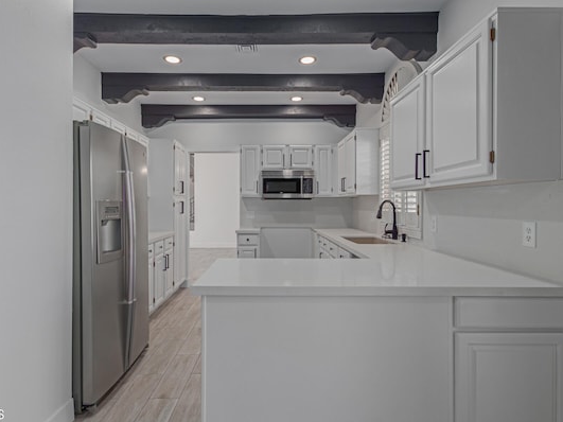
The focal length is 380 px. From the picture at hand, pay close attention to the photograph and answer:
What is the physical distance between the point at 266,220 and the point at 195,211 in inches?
176

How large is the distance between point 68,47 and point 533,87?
2.37 metres

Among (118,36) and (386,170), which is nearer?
(118,36)

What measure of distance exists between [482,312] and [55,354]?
2.06 meters

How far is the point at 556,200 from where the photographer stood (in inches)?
64.7

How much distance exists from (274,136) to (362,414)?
472 cm

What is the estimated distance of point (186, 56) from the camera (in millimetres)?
3523

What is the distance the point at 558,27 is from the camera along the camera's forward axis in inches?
62.5

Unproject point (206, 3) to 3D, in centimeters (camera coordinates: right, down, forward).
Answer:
(-52, -142, 258)

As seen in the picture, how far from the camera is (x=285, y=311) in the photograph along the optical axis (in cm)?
156

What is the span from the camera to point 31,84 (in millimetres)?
1774

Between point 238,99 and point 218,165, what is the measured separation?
16.4ft

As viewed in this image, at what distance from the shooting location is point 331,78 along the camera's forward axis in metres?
4.12

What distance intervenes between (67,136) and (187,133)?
3.76 m

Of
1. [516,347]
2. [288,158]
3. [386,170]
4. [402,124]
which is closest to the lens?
[516,347]

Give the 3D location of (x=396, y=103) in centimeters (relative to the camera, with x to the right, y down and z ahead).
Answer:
(83, -78, 278)

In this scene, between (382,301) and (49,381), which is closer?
(382,301)

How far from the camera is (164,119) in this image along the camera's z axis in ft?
17.6

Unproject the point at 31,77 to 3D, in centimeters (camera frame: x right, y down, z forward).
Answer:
(-120, -64, 177)

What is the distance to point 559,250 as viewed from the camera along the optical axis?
1626 millimetres

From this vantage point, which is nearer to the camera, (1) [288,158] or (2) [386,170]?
(2) [386,170]

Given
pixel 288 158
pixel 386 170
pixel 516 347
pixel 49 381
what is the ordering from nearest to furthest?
pixel 516 347, pixel 49 381, pixel 386 170, pixel 288 158

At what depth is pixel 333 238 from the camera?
12.8 feet
